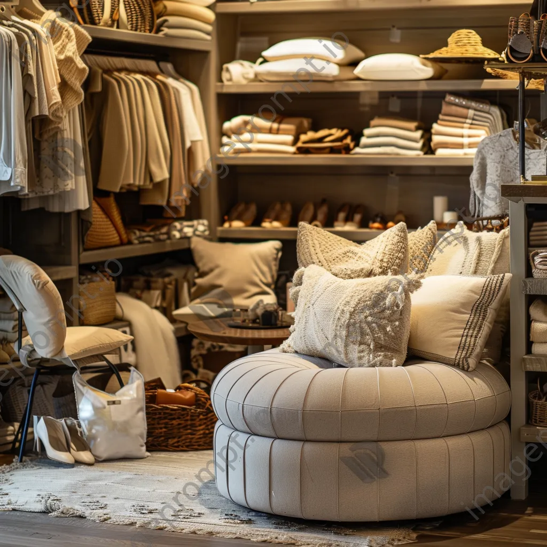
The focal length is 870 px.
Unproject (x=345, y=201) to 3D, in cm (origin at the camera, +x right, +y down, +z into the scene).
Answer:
(45, -46, 545)

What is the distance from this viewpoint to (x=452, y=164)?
4.81 m

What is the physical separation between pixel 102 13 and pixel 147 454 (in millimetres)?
2333

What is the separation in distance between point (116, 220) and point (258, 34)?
64.8 inches

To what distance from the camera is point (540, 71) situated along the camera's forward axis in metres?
3.25

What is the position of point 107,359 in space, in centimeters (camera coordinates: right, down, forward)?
(-73, 38, 378)

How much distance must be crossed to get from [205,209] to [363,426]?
2786 mm

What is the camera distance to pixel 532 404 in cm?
310

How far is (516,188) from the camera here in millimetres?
3014

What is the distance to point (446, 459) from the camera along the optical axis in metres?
2.77

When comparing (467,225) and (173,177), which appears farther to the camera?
(173,177)

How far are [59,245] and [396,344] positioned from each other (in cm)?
207

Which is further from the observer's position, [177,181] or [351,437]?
[177,181]

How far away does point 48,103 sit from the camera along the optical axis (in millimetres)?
3816

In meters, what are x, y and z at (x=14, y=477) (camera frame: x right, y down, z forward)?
(-1.01, 0.79, 3.37)

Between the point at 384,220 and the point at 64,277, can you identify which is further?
the point at 384,220

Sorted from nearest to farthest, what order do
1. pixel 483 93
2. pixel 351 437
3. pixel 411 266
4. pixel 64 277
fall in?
pixel 351 437 < pixel 411 266 < pixel 64 277 < pixel 483 93

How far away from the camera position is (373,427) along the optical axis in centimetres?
272

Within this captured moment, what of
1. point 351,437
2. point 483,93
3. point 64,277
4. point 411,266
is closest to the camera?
point 351,437

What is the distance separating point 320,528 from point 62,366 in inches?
58.6

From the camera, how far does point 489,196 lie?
13.9 feet

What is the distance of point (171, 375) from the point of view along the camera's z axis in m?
4.70

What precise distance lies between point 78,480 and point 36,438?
44 centimetres
